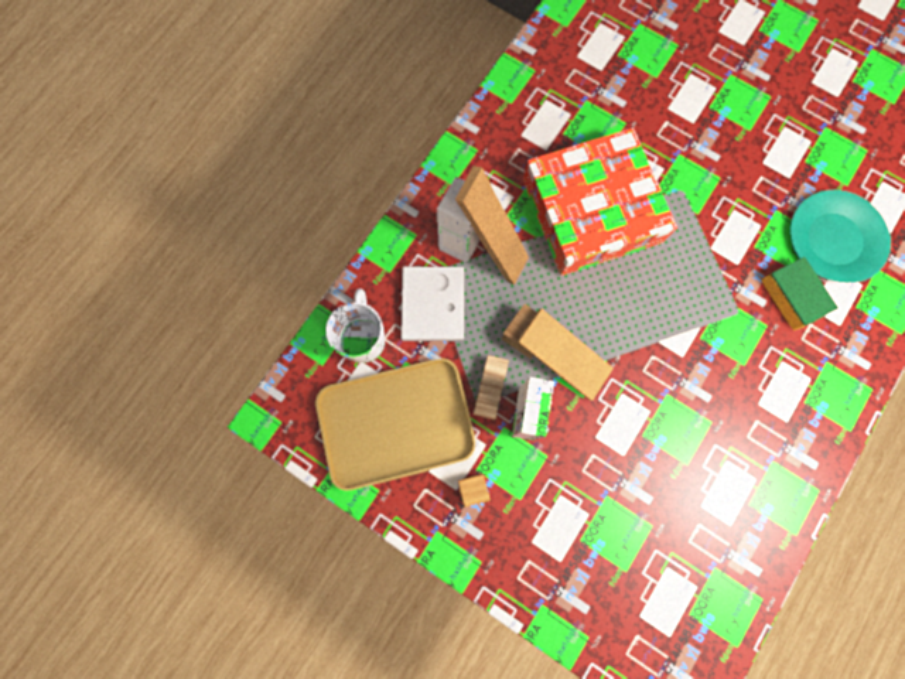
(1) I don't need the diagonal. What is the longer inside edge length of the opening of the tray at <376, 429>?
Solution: Around 195 mm
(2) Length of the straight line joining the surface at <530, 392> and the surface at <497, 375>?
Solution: Around 101 mm
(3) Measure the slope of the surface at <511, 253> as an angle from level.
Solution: Around 65°
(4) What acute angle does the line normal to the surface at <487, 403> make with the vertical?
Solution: Around 0°
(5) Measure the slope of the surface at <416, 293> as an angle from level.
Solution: Around 0°
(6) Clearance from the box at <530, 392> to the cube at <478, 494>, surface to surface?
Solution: Around 66 mm
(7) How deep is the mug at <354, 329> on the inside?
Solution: Around 72 mm
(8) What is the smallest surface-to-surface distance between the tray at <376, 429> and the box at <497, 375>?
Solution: Around 7 mm
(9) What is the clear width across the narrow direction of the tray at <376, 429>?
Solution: Around 139 mm
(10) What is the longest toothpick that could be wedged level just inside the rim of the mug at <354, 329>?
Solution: Around 70 mm
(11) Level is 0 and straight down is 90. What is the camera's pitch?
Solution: Around 78°
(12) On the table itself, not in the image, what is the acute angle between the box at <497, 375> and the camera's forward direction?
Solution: Around 14°
